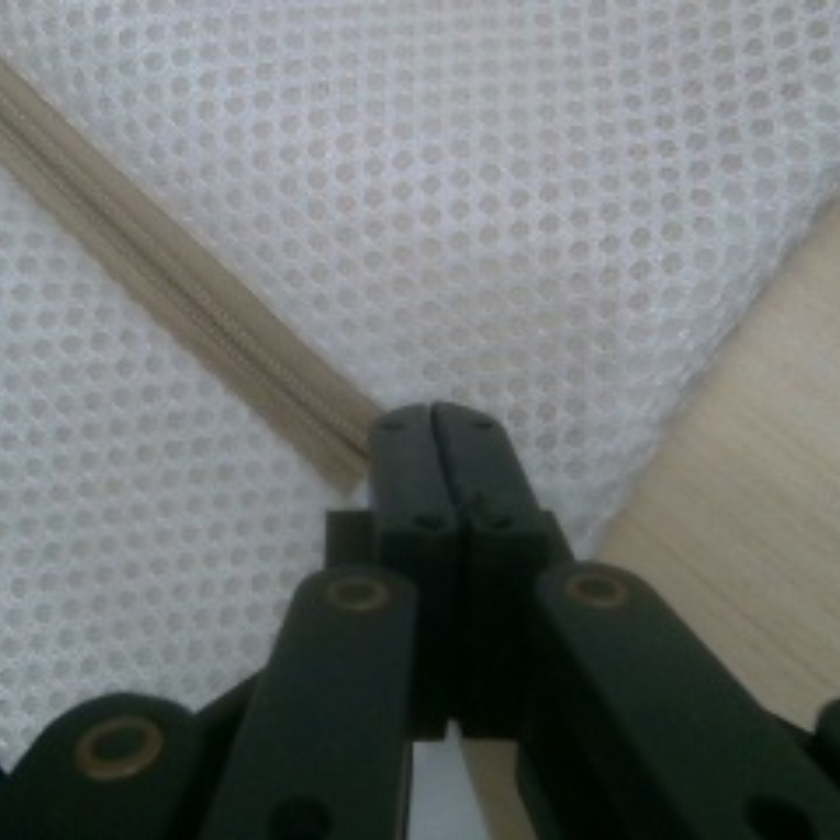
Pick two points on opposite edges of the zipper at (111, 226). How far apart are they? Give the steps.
True span: about 1.0 cm
Edges: (90, 249), (143, 194)
Apparent span = sqrt((143 - 90)^2 + (249 - 194)^2) = 76 px
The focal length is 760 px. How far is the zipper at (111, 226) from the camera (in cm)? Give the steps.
Distance = focal length * true span / apparent span = 760 * 1.0 / 76 = 10.0 cm
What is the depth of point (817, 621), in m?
0.102
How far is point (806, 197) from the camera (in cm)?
9.9
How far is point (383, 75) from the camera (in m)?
0.098
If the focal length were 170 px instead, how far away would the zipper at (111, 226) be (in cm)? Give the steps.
Distance = focal length * true span / apparent span = 170 * 1.0 / 76 = 2.2 cm
